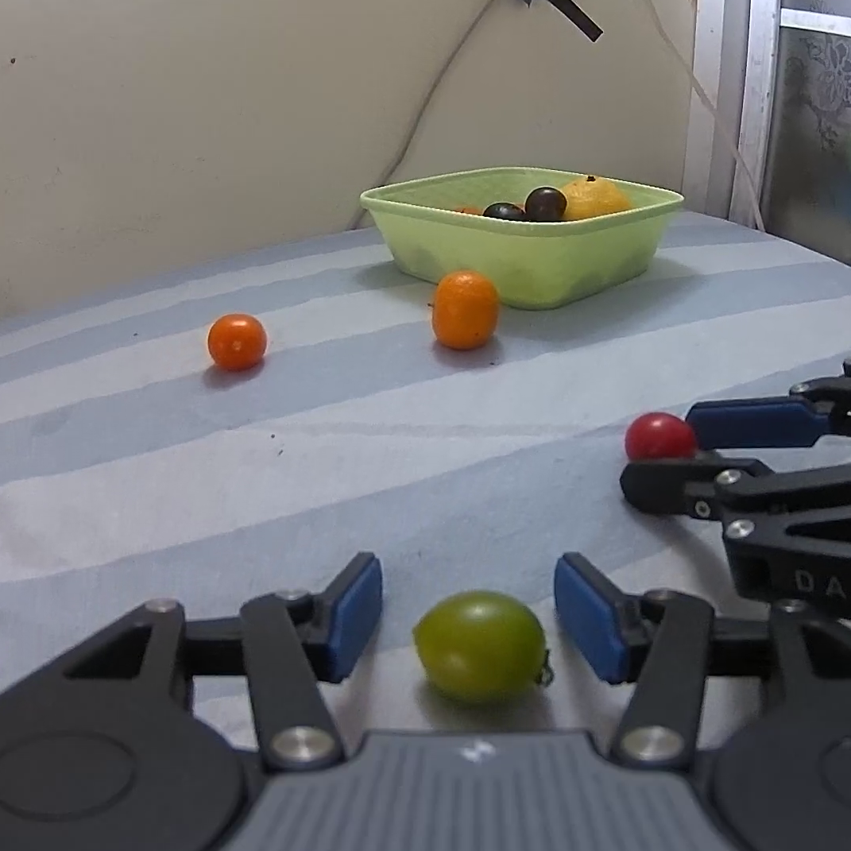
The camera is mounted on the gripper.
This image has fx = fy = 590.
[request] If a tool sweeps the green tomato at (482, 645) leftward in the camera image, does the green tomato at (482, 645) get closer to the red tomato at (654, 437)?
[reply] no
[request] Suppose a coordinate system puts the green tomato at (482, 645) at a lower x than the red tomato at (654, 437). Toward which image side, left or right, does x increase?
[reply] right
[request] If an ultrasonic sensor beside the lens pinged both, which echo would return last: the green tomato at (482, 645) or the red tomato at (654, 437)?
[reply] the red tomato
